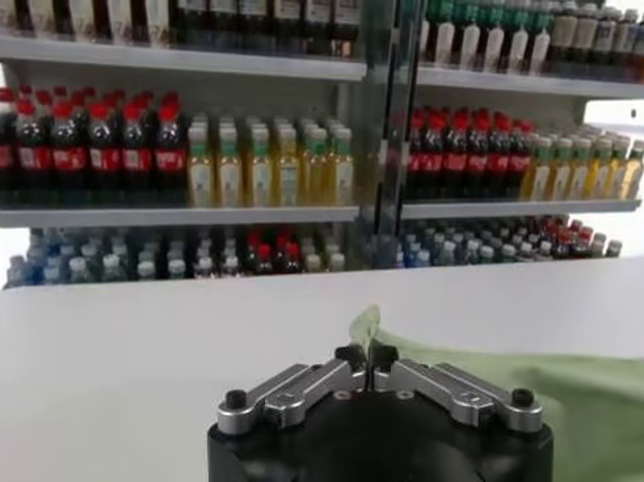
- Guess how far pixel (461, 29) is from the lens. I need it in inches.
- About 44.3 in.
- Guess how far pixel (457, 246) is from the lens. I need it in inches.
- About 52.2 in.
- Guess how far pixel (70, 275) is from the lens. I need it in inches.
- About 44.0 in.
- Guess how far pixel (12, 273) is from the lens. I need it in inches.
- About 42.1 in.
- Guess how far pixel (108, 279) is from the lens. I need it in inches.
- About 43.1 in.
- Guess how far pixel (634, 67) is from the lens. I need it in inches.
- About 49.9 in.
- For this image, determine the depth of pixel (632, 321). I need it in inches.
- About 21.5 in.
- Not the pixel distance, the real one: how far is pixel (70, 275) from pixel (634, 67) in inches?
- About 67.1 in.
